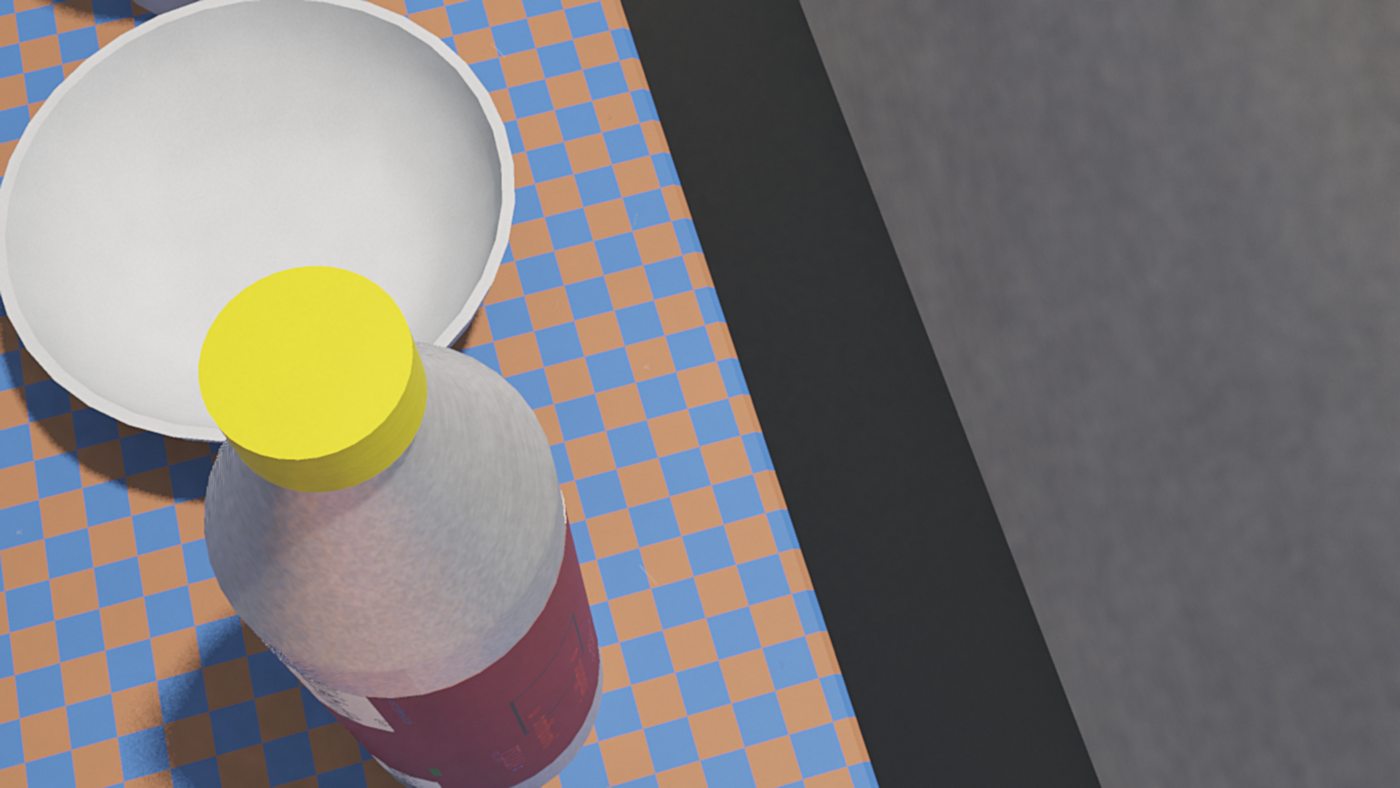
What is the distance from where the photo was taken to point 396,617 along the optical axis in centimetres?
25.8

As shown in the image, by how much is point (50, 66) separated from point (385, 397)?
0.30 meters

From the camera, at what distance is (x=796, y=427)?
107.6 cm

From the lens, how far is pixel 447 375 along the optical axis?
0.26 m

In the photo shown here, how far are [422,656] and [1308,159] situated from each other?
15.62 inches

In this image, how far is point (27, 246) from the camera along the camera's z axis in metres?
0.41

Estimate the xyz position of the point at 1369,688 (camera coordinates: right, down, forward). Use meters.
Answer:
(0.250, 0.110, 0.604)

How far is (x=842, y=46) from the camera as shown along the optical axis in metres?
1.13

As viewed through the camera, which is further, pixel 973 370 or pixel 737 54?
pixel 737 54

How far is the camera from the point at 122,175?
43.7 centimetres

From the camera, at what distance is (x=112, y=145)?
17.11 inches

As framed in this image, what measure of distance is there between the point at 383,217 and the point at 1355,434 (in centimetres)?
34.3

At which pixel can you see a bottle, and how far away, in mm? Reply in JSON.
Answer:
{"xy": [397, 534], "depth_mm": 248}

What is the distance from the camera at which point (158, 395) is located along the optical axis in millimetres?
409

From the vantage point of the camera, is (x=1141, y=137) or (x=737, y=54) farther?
(x=737, y=54)

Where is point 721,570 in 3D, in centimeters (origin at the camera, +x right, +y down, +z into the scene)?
(0.5, 4.4, 40.7)

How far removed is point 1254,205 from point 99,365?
0.41 meters

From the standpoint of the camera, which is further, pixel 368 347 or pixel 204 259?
pixel 204 259
